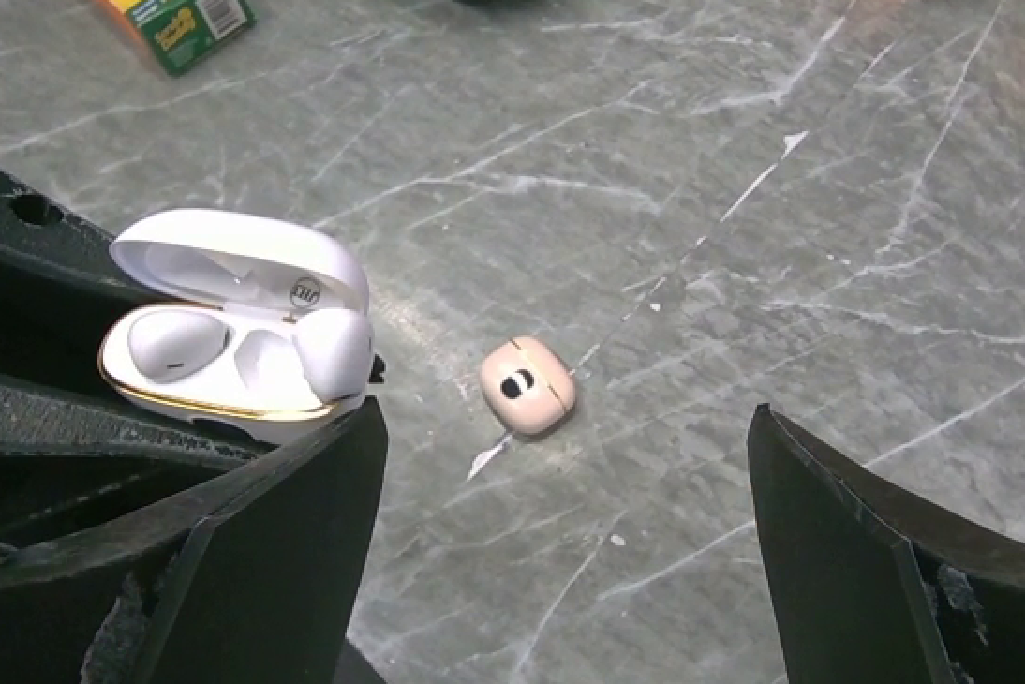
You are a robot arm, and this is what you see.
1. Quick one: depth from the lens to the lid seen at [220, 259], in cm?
around 15.3 centimeters
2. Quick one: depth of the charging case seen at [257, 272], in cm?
around 15.7 centimeters
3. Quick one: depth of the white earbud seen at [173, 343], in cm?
around 15.5 centimeters
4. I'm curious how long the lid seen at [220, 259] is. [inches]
around 2.0 inches
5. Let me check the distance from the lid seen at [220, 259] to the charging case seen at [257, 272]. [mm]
around 8 millimeters
